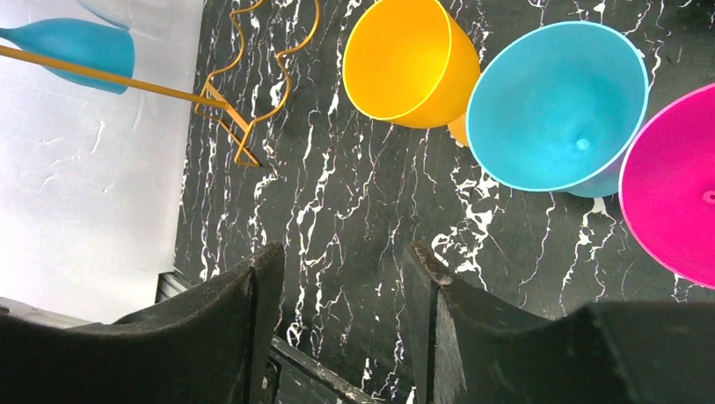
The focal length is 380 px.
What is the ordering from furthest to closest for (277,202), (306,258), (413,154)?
(277,202)
(306,258)
(413,154)

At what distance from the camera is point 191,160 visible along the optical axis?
0.739m

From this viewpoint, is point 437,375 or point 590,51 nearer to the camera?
point 437,375

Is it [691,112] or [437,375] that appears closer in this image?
[437,375]

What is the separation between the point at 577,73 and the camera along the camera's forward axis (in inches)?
8.91

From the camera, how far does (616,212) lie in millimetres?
305

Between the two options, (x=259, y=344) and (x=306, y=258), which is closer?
(x=259, y=344)

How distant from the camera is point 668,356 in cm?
3.1

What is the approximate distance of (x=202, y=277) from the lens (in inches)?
27.75

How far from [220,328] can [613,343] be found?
70 millimetres

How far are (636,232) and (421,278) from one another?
0.405 feet

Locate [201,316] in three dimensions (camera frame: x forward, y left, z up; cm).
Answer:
(7.5, 3.1, -2.3)

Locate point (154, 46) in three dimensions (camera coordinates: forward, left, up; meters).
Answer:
(0.704, 0.375, 0.288)

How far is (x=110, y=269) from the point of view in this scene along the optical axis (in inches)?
28.48

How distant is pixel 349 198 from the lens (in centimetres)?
48.4

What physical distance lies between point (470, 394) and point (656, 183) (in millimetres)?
196

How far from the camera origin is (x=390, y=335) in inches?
17.26

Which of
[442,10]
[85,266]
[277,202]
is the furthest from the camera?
[85,266]

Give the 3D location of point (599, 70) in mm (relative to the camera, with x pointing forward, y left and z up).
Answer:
(214, -138, 75)

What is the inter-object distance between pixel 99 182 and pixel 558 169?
0.731 meters

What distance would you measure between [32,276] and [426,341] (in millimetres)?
785

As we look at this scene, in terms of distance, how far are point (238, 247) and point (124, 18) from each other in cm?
44.8

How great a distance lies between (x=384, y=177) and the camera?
0.450 m
